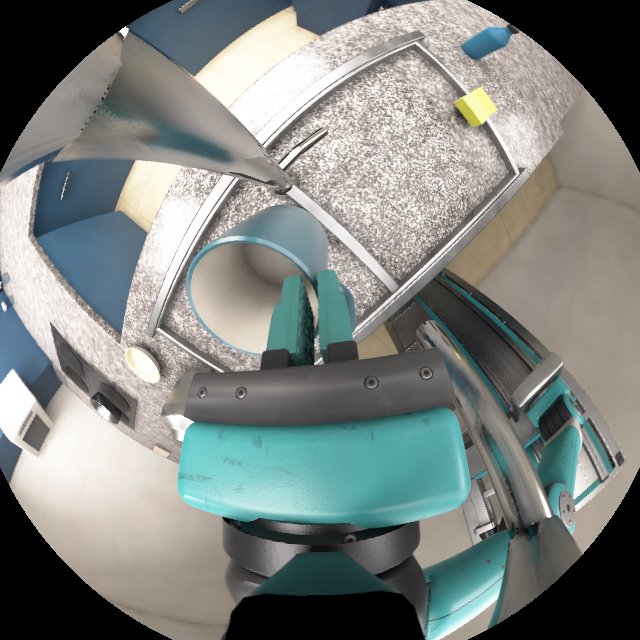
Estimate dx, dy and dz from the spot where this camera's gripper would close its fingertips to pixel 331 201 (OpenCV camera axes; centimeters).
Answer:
(2.8, -25.1, 29.4)

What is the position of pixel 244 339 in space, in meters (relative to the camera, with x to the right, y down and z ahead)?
(-0.064, 0.017, 0.172)

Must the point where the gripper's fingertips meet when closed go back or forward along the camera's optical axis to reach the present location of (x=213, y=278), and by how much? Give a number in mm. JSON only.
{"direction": "forward", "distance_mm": 30}

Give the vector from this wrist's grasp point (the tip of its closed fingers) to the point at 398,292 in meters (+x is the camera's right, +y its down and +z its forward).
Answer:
(0.205, -0.057, 0.390)

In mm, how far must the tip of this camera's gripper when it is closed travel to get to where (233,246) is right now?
111

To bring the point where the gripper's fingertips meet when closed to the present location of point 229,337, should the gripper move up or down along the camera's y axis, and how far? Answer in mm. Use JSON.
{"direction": "down", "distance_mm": 29}

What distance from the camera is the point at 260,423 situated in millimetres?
59

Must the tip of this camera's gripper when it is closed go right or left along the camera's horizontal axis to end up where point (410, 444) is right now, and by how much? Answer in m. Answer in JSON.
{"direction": "right", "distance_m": 0.027}

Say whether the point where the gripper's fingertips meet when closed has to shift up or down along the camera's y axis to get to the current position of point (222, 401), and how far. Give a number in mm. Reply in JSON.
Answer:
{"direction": "down", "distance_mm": 43}

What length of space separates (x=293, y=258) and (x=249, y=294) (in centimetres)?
11.4

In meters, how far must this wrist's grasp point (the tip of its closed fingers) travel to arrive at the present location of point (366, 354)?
1.825

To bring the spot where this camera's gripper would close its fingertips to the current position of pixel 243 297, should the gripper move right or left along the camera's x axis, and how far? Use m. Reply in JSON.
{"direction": "left", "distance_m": 0.073}

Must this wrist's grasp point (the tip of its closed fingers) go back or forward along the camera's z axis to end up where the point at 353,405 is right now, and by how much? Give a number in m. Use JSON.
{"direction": "back", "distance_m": 0.073}

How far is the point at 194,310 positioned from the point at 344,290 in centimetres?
13.8

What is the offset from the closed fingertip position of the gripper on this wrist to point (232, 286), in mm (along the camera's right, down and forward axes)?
(-81, -18, 60)

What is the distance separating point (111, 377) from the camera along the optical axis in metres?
0.716

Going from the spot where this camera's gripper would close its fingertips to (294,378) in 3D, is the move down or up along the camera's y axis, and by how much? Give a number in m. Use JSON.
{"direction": "down", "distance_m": 0.033}

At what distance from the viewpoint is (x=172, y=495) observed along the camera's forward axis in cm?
116.4

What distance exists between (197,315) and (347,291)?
138 mm

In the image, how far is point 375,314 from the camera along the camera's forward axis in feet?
1.808
